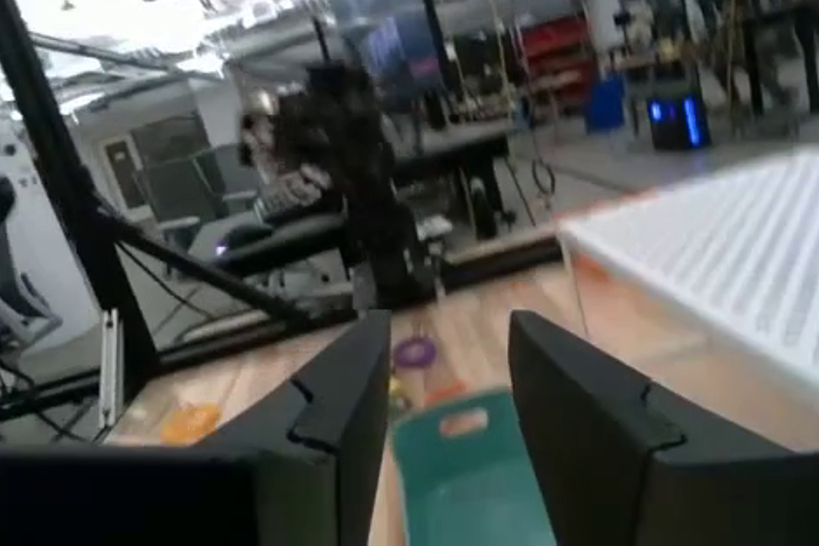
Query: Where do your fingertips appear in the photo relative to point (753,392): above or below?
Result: above
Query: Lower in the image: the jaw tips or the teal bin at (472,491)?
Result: the teal bin at (472,491)
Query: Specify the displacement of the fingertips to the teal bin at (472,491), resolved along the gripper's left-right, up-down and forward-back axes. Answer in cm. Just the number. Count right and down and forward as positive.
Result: [3.8, 23.4, 19.6]
